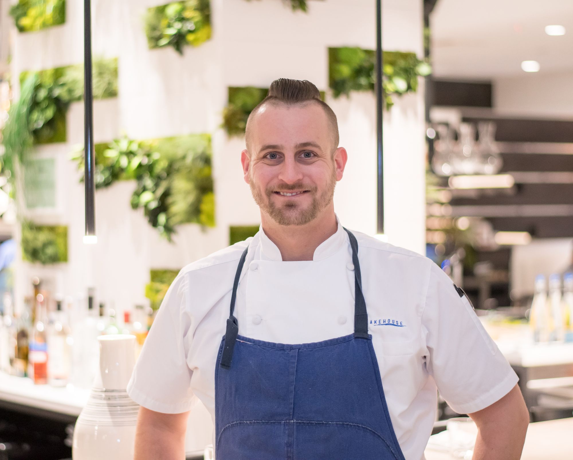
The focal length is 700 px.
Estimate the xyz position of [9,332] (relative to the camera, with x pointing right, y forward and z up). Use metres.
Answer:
(-1.28, 3.23, -0.47)

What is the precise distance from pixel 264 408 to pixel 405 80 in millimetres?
2002

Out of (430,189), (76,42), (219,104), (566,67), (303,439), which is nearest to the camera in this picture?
(303,439)

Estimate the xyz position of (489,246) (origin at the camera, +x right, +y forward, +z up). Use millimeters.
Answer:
(2274, 7859, -186)

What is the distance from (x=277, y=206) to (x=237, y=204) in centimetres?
127

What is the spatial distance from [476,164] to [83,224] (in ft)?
9.77

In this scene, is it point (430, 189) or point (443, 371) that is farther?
point (430, 189)

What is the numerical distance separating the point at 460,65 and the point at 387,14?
15.8ft

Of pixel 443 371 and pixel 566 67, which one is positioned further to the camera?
pixel 566 67

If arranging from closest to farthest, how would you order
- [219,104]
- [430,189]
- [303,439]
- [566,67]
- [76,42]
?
1. [303,439]
2. [219,104]
3. [76,42]
4. [430,189]
5. [566,67]

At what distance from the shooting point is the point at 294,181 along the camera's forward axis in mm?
1555

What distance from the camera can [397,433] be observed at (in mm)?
1502

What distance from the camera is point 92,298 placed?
2699 millimetres

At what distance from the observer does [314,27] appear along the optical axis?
2.91 m

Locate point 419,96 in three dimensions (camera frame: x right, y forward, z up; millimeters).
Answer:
(609, 3199, 608)

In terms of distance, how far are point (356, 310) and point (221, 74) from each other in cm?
152

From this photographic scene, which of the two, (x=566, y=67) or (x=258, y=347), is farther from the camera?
(x=566, y=67)

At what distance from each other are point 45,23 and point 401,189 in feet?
6.34

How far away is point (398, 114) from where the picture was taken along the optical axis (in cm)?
314

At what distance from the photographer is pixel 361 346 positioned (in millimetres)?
1520

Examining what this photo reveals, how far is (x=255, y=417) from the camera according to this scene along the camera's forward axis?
4.91 feet

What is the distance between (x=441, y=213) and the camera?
25.4 ft

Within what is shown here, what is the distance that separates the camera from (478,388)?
4.99ft
